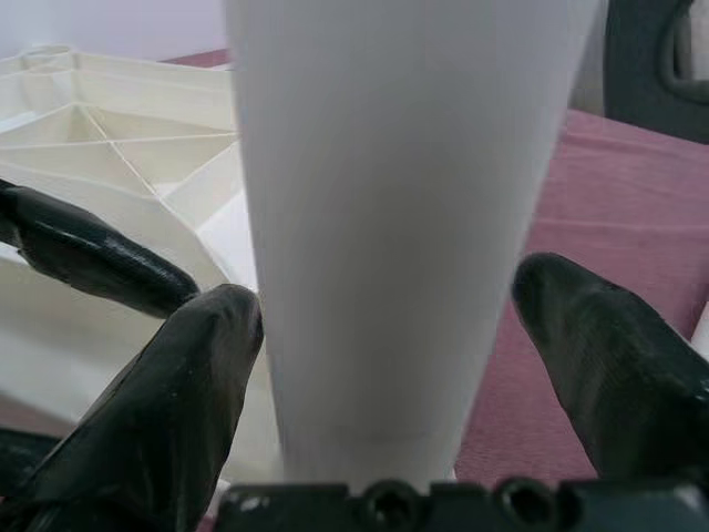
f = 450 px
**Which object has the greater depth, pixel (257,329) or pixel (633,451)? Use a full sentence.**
Given pixel (257,329) and pixel (633,451), the farther one from the lens is pixel (257,329).

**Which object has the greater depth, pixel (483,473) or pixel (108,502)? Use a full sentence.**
Given pixel (483,473) and pixel (108,502), the farther one from the lens is pixel (483,473).

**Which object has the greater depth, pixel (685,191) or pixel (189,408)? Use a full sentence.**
Given pixel (685,191) and pixel (189,408), the farther one from the lens is pixel (685,191).

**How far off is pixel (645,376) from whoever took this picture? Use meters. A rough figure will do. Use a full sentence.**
Pixel (645,376) is at a depth of 0.06 meters.

